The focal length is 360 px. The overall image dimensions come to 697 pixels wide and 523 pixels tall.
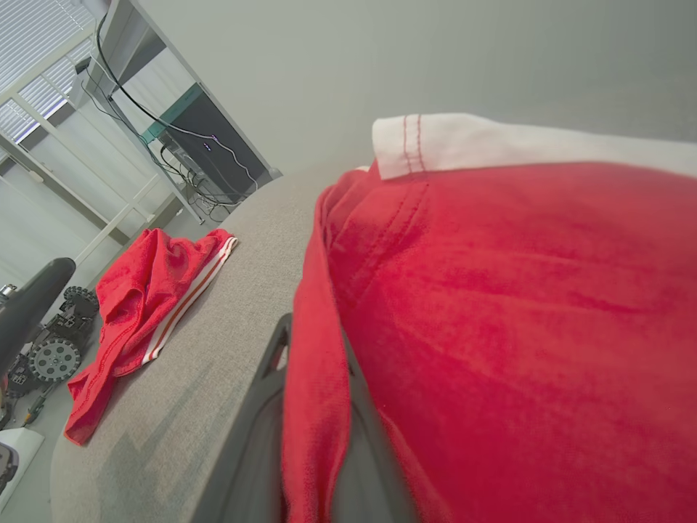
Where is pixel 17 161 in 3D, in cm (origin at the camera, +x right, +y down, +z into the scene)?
(-183.2, -56.7, 177.0)

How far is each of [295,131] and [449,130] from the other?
76.9 cm

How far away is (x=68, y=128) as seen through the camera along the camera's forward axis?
1.914 meters

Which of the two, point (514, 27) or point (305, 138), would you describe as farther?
point (305, 138)

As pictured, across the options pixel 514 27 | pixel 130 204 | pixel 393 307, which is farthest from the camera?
pixel 130 204

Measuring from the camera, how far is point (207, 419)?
0.687 feet

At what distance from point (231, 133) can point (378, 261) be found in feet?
5.468

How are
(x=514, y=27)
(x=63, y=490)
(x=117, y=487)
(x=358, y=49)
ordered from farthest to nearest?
(x=358, y=49) > (x=514, y=27) > (x=63, y=490) > (x=117, y=487)

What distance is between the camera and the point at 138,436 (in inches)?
9.63

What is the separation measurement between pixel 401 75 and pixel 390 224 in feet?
1.888

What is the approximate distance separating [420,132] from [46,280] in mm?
208

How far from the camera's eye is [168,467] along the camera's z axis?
202 mm

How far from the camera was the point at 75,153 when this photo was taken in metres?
1.949

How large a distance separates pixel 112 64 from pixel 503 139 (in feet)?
4.643

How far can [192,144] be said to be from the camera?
152.7cm

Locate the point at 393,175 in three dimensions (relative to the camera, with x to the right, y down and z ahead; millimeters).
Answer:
(15, -31, 134)

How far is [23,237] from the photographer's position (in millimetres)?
1823

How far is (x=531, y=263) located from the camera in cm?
11.9

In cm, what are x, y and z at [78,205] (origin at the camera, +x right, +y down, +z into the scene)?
(-162.5, -34.9, 197.5)

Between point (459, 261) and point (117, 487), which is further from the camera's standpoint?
point (117, 487)

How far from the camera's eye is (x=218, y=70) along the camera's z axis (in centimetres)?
79.6

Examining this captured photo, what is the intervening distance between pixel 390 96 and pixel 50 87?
2.194 metres

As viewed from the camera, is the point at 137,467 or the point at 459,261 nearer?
the point at 459,261
